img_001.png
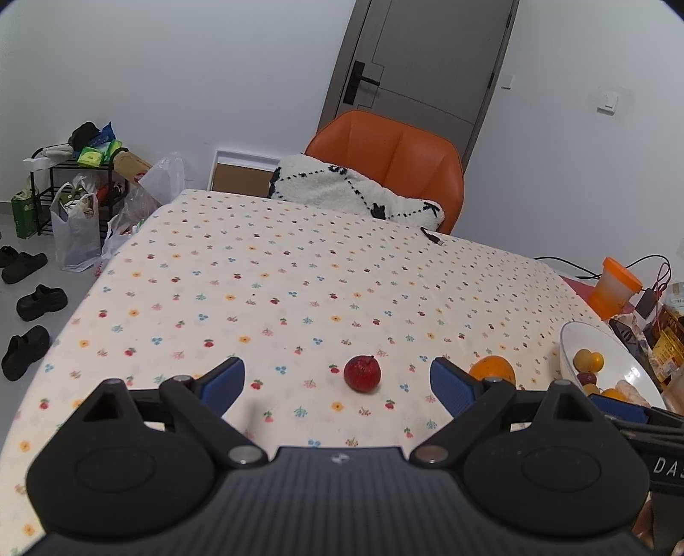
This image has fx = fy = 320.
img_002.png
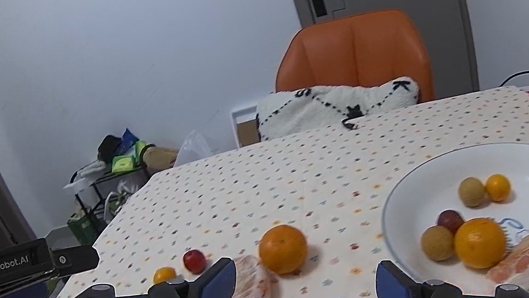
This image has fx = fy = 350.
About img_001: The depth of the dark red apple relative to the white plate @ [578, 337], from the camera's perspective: closer.
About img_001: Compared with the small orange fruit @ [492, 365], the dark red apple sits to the left in the photo.
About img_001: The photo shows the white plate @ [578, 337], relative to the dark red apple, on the right.
